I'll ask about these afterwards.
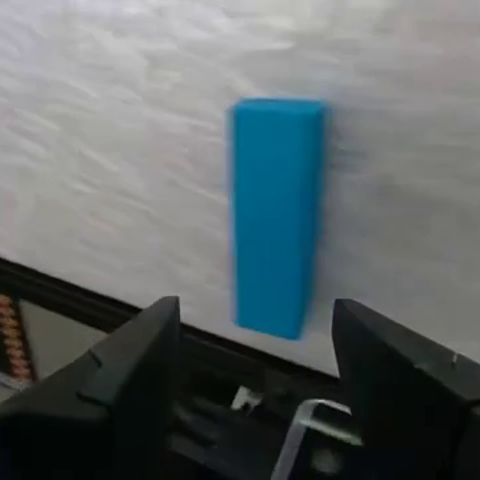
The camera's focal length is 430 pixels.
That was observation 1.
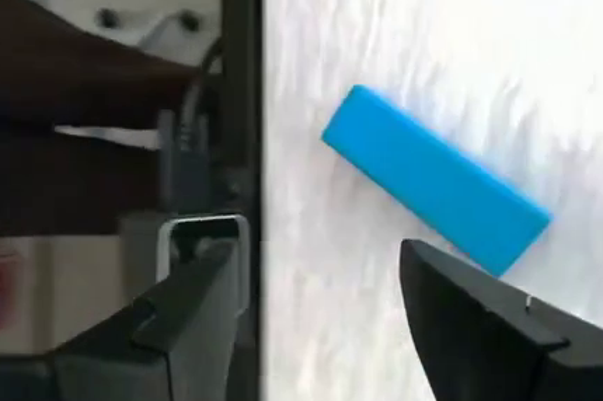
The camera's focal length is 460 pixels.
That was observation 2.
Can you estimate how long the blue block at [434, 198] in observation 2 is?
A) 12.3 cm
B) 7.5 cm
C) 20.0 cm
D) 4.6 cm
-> B)
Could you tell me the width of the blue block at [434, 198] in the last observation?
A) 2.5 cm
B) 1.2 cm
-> A)
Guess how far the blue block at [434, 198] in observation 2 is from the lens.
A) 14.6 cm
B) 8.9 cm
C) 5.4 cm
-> A)
